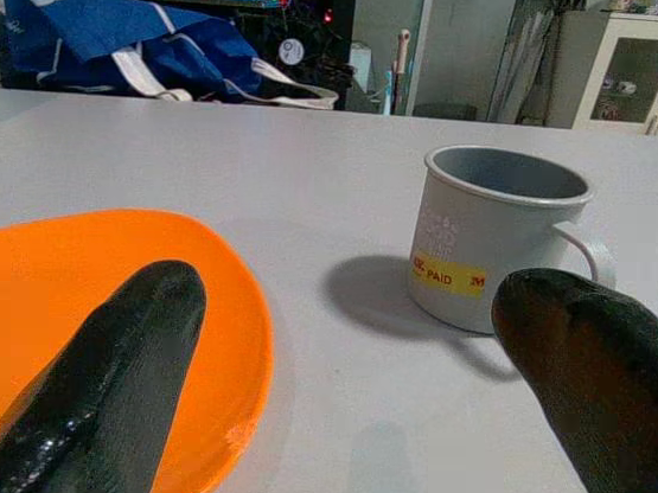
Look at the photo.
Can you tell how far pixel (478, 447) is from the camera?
Depth: 186 mm.
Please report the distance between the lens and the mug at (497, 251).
227 mm from the camera.
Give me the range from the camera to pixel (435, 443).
The depth is 186 mm.
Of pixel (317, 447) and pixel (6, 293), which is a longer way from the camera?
Pixel (6, 293) lies farther out.
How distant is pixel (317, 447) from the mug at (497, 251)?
120 mm
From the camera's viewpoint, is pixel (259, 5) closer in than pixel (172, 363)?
Nope.
